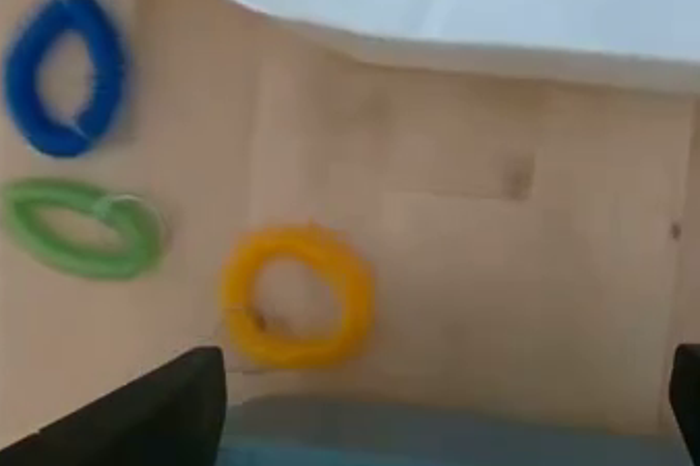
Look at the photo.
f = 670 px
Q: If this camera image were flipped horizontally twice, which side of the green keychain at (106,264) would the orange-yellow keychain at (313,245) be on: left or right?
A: right
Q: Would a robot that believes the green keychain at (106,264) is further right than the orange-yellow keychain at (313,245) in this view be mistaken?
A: yes
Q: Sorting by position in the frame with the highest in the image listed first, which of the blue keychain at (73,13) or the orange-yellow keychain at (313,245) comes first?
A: the blue keychain
